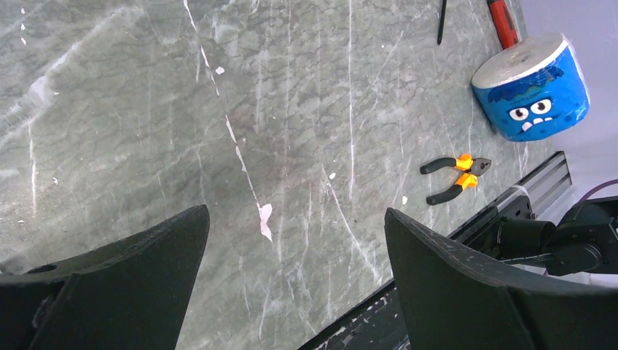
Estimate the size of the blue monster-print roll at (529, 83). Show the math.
True size: about 13.5 cm
Endpoints: (511, 46), (555, 133)
Size in pixels = sqrt((555 - 511)^2 + (133 - 46)^2) = 97 px
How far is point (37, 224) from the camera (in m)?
0.20
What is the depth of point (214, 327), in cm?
24.8
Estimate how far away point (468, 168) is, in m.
0.42
